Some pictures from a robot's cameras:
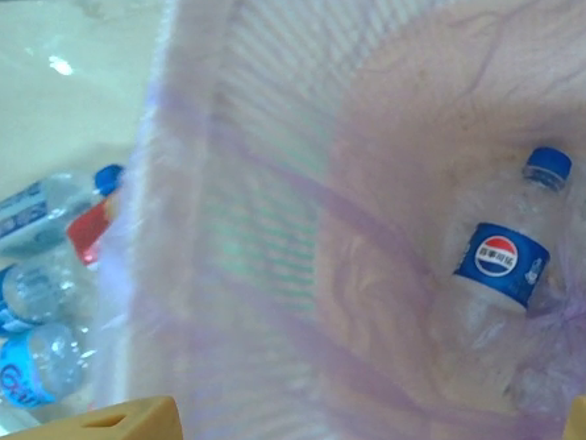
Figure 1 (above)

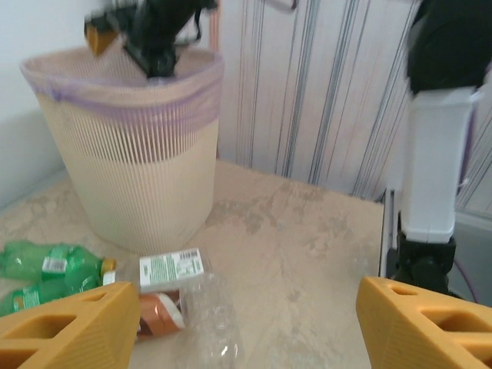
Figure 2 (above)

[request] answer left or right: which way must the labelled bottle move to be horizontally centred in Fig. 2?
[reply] right
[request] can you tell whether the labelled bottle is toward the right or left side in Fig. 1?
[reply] right
